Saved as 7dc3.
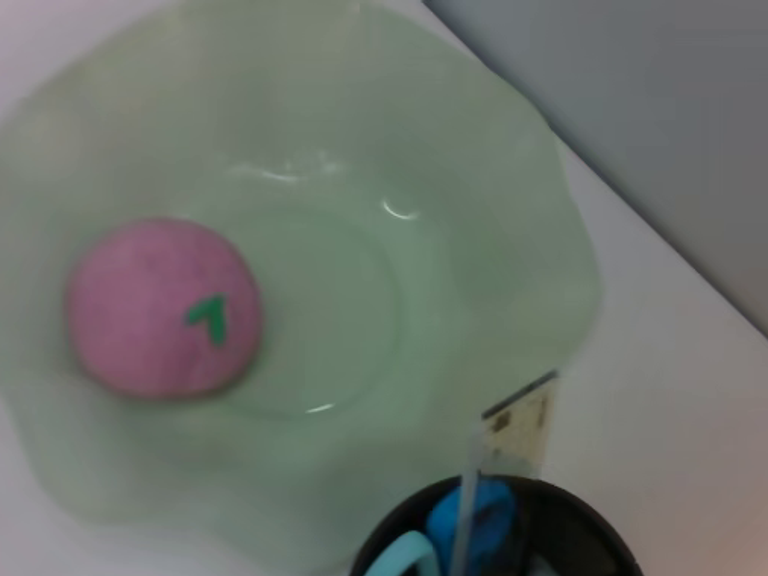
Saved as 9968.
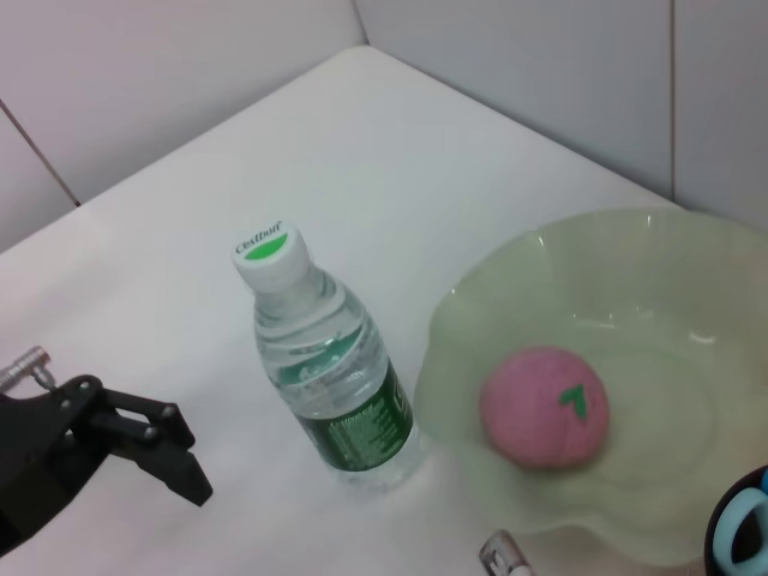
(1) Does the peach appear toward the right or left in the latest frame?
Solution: right
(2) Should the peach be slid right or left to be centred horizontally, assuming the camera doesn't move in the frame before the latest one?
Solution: right
